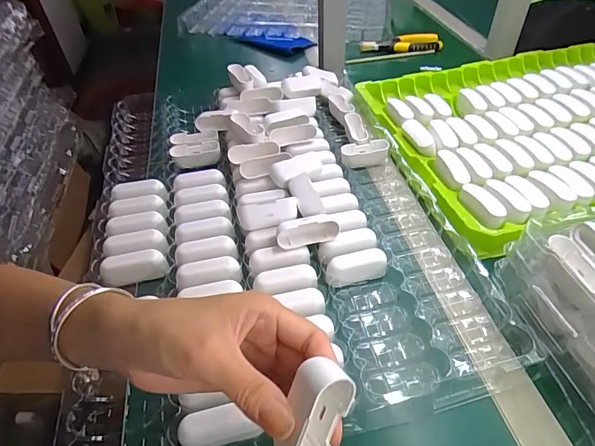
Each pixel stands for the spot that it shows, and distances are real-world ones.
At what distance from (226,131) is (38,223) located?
23.17 inches

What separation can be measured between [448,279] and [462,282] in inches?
0.60

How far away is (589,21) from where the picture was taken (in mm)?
768

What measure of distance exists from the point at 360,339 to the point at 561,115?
459 millimetres

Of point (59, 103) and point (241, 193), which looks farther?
point (59, 103)

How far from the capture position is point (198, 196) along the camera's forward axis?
1.585 feet

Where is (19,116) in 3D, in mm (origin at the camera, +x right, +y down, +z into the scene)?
(-616, -234, 931)

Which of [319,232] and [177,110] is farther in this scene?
[177,110]

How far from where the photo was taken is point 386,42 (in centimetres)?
83.6

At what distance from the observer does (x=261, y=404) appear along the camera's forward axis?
0.20 meters

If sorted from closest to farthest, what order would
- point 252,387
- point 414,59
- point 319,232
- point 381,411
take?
1. point 252,387
2. point 381,411
3. point 319,232
4. point 414,59

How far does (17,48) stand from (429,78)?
2.978 feet

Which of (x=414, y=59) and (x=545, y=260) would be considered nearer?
(x=545, y=260)

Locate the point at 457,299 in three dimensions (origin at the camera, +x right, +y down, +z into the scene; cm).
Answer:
(16.0, 7.7, 38.5)

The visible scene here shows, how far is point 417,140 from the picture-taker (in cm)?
53.9

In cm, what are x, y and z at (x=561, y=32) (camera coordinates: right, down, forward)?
(50.9, -36.5, 76.3)

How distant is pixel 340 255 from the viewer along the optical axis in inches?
15.99

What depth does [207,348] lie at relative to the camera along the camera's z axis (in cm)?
20.5

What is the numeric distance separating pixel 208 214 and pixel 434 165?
28.8 centimetres

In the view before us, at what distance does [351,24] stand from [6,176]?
31.35 inches

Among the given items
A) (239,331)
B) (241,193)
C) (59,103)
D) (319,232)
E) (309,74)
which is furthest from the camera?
(59,103)

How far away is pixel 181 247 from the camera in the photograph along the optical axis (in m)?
0.42

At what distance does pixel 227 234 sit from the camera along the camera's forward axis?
0.44 metres
